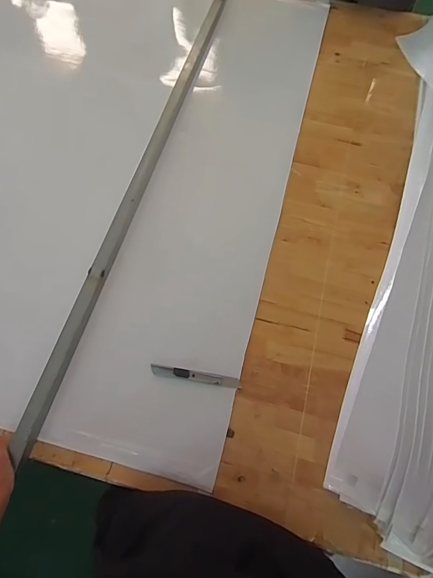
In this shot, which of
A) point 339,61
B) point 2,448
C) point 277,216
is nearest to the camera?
point 2,448

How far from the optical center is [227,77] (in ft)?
3.523

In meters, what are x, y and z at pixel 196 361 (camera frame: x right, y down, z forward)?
(-0.039, 0.139, 0.689)

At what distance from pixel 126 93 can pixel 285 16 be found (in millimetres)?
622

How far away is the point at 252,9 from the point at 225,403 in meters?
1.309

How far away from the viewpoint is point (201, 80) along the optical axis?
42.13 inches

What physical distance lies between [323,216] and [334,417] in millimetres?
445

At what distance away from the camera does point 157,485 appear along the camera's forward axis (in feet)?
2.014

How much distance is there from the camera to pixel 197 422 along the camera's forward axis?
654 mm

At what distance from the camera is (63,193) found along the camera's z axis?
127.9 centimetres

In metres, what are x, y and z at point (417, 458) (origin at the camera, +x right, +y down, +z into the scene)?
(0.300, 0.253, 0.540)

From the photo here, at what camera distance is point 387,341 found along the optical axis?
664mm

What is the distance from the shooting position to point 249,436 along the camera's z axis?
2.151 feet

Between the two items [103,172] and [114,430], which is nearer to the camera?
[114,430]

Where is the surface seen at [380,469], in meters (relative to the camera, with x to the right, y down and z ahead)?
(0.258, 0.285, 0.570)

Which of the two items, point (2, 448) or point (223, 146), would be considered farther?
point (223, 146)

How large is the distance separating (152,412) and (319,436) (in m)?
0.306

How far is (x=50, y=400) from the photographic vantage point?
2.148 feet

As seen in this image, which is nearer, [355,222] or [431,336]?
[431,336]

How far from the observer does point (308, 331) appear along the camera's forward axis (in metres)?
0.734

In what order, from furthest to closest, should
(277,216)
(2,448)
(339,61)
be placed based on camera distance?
1. (339,61)
2. (277,216)
3. (2,448)

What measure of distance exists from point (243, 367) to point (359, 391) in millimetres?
214

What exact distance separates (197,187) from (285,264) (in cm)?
26.6
